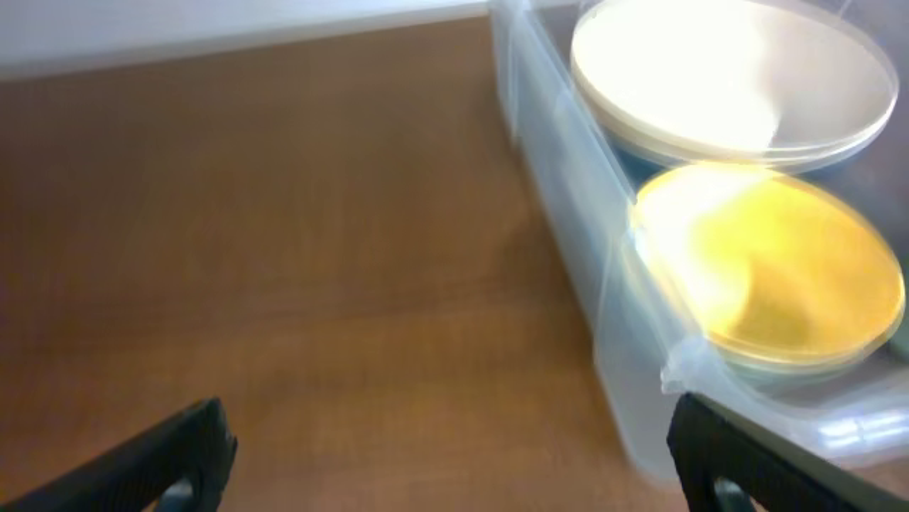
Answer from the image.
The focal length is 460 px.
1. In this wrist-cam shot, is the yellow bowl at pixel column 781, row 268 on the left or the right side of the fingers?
From what I can see, right.
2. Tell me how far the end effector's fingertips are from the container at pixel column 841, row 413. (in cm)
25.8 centimeters from the fingertips.
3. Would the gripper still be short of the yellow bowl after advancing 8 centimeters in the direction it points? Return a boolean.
true
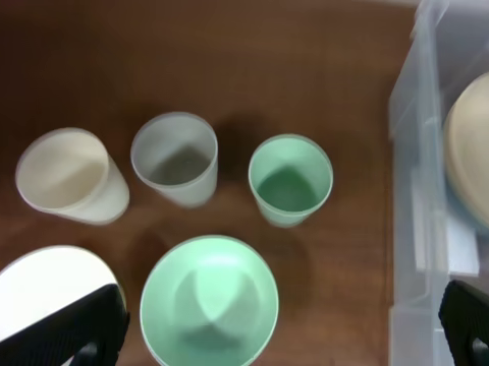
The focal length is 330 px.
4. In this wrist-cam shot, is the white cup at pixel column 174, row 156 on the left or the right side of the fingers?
From what I can see, left.
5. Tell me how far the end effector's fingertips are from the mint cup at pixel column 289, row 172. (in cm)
28.1 centimeters from the fingertips.
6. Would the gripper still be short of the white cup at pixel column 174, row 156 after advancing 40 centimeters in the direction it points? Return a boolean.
false
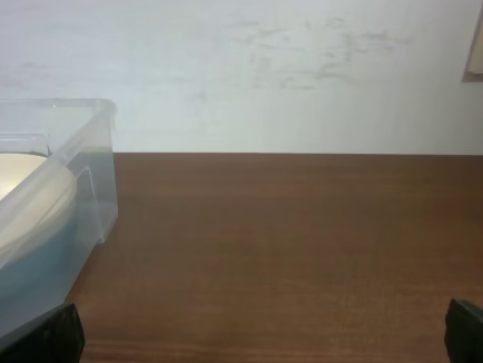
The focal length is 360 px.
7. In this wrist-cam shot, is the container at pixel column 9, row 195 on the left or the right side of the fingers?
From what I can see, left.
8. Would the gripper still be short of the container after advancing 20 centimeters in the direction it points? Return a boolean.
false
